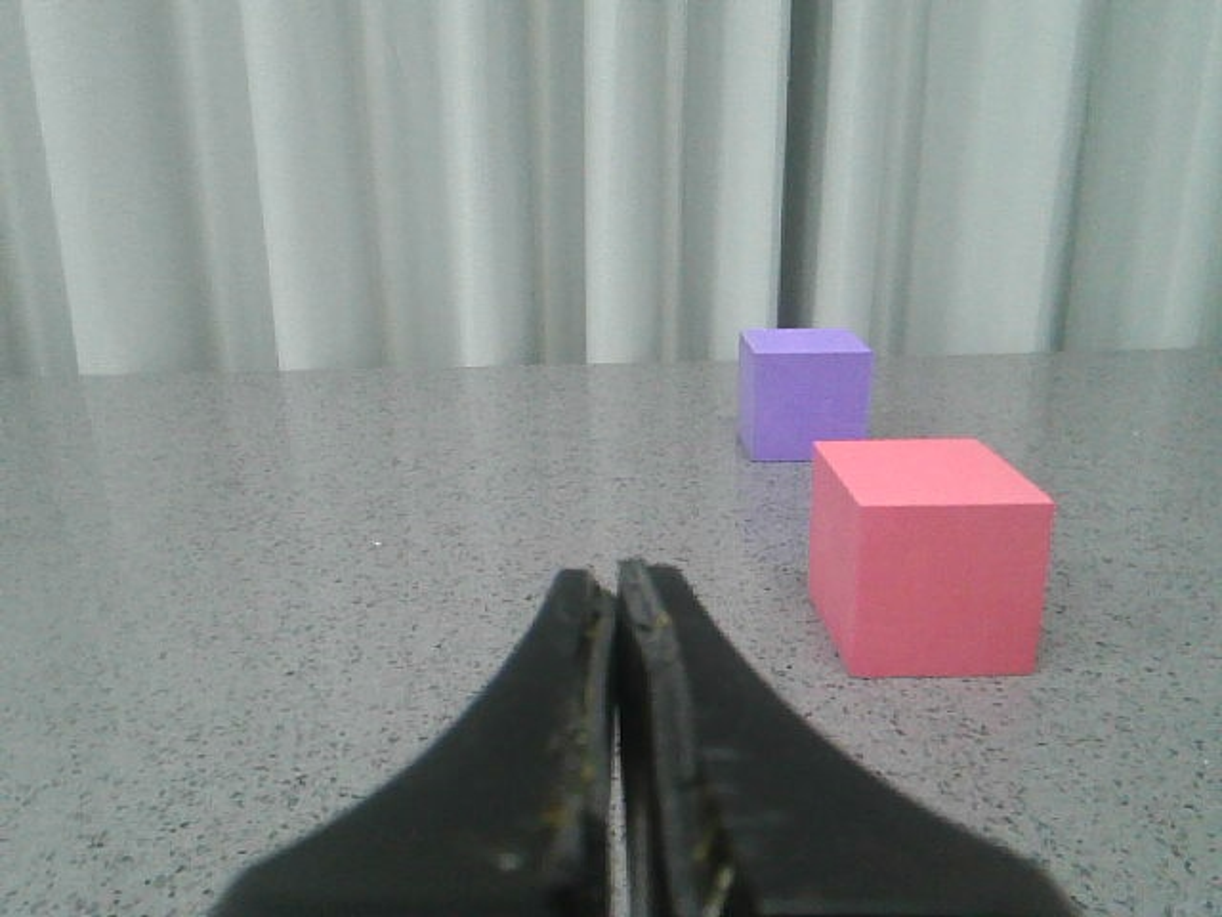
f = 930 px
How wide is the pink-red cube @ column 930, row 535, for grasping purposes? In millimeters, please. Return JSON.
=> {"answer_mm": 81}
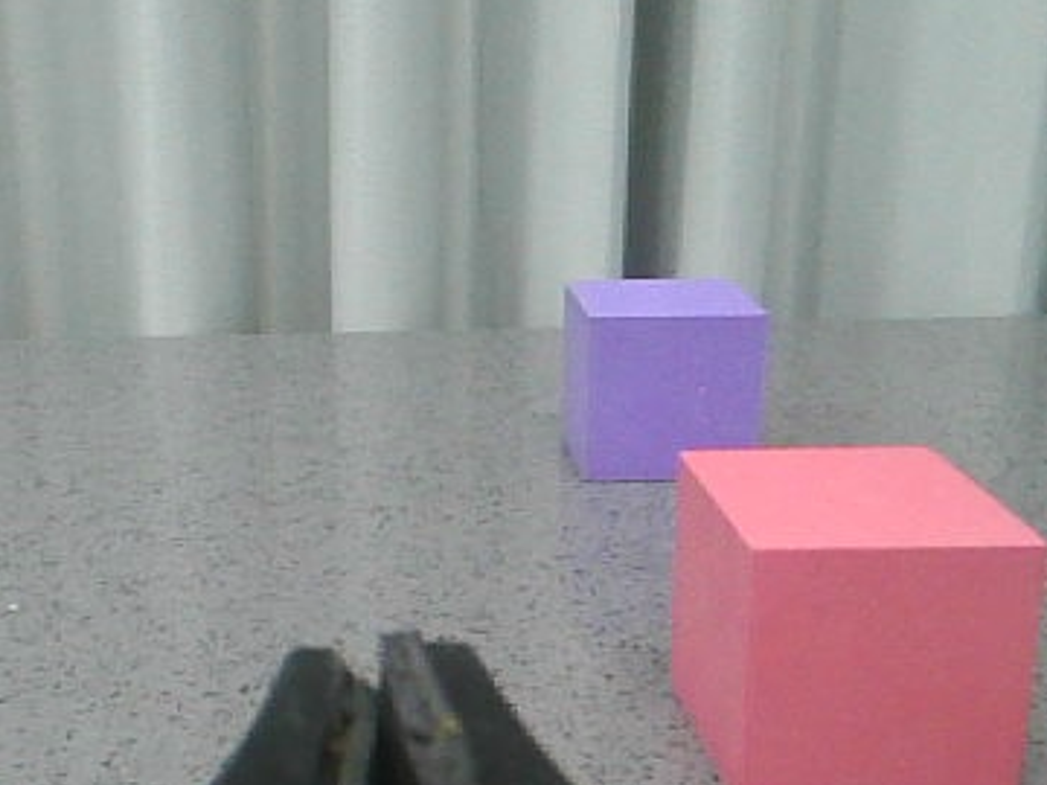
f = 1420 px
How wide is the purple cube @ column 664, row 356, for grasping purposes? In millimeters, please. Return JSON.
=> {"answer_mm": 67}
